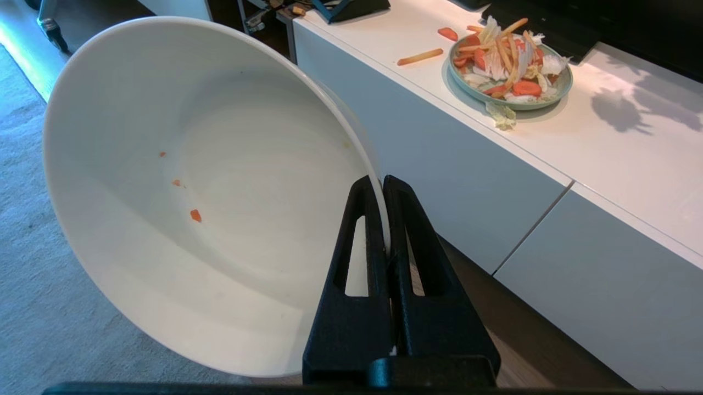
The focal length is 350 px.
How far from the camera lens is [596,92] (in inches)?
22.74

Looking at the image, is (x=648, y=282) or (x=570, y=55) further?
(x=570, y=55)

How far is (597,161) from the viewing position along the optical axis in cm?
49.1

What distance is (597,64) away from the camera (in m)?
0.623

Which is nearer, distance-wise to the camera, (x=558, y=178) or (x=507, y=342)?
(x=558, y=178)

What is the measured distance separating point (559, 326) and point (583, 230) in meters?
0.258

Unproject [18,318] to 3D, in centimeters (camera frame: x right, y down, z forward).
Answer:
(-70.5, 25.1, 74.2)

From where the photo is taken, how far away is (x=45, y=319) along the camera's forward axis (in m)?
0.744

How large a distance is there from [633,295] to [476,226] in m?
0.246

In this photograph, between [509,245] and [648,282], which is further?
[509,245]

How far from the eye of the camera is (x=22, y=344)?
714 millimetres

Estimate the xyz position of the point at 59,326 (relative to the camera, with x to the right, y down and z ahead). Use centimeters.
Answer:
(-61.7, 26.8, 73.6)

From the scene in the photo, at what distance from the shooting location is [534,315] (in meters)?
0.779

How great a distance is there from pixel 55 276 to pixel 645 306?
1.127 metres

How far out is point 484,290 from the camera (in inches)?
31.86

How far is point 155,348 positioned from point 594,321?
2.683 feet

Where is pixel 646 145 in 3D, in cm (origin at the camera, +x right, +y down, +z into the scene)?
(43.0, -7.9, 51.0)

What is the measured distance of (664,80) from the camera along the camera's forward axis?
601 mm

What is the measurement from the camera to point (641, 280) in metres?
0.465

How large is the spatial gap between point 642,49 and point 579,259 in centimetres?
42.6

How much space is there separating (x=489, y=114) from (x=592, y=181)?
169 millimetres

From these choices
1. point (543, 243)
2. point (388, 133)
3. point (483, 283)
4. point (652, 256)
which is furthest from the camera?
point (483, 283)

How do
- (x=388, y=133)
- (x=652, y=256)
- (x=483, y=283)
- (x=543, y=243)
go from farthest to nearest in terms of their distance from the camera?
(x=483, y=283)
(x=388, y=133)
(x=543, y=243)
(x=652, y=256)
